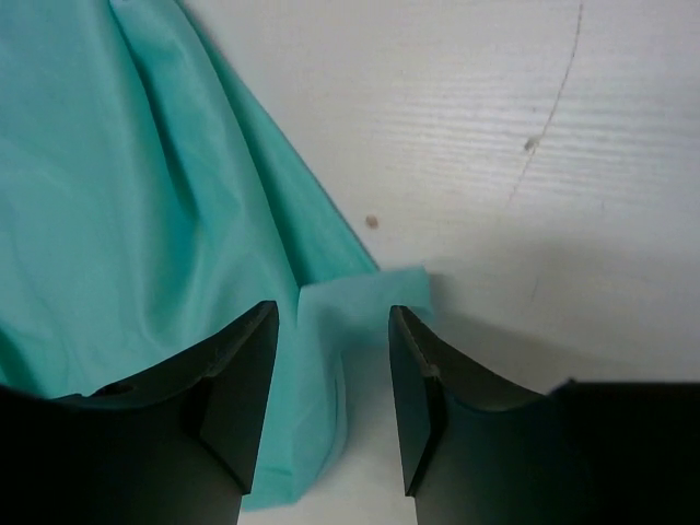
By how much should the gripper move forward to bring its tips level with the teal cloth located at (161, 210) in inches? Reply in plain English.
Ignoring sideways offset, the teal cloth is ahead of the fingertips along the gripper's axis by 3.5 inches.
In which direction and by how much should the end effector translate sideways to align with the teal cloth in inches? Reply in plain English.
The sideways correction needed to align the end effector with the teal cloth is 3.8 inches to the left.
